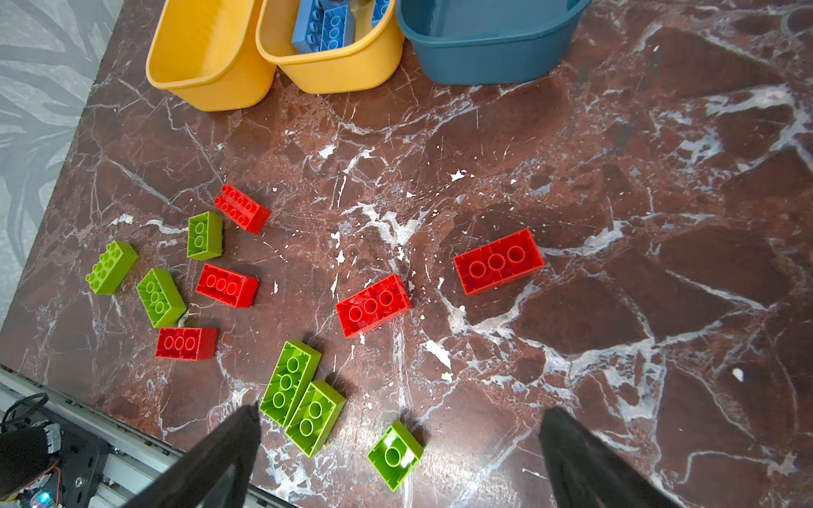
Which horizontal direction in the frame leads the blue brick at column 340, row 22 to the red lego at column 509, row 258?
right

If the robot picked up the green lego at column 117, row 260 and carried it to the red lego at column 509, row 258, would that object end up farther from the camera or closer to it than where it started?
closer

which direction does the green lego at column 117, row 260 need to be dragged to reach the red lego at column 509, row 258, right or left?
right

